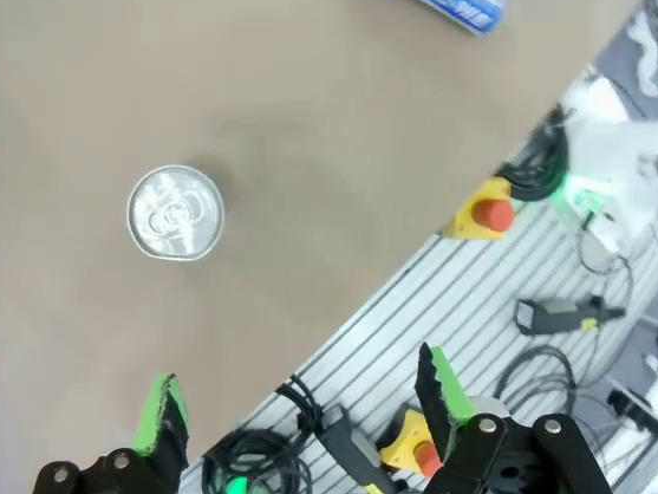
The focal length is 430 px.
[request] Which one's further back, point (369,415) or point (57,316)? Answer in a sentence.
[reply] The more distant is point (369,415).
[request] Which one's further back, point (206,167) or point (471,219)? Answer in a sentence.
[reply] The more distant is point (471,219).
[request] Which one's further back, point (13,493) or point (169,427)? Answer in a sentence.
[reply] The more distant is point (13,493).
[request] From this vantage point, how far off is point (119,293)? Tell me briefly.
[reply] 0.343 metres.
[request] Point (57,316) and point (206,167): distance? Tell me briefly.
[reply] About 0.195 metres, straight-line.
